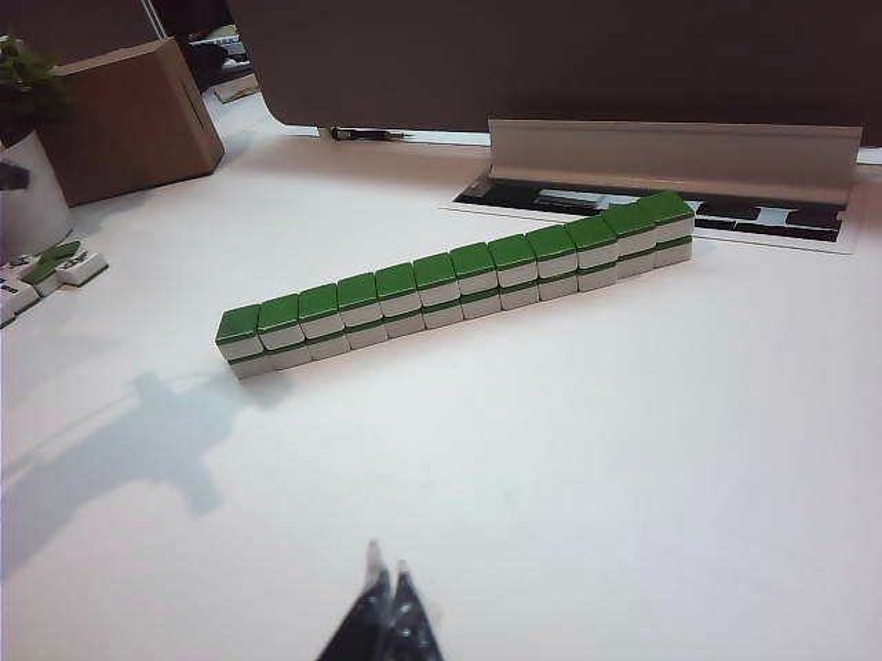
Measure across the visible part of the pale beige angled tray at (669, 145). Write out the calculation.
Real size ≈ 36.0 cm
Edge pixels: (491, 154), (854, 168)
Size in the image = √((854 - 491)² + (168 - 154)²) = 363 px
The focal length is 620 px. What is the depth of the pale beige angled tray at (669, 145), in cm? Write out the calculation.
Depth = focal length · real size / size in the image = 620 · 36.0 / 363 = 61.5 cm
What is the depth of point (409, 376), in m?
0.48
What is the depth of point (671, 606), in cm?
30.9
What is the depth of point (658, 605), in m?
0.31
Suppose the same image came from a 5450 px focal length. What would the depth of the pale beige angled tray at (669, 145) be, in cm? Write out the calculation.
Depth = focal length · real size / size in the image = 5450 · 36.0 / 363 = 540.5 cm
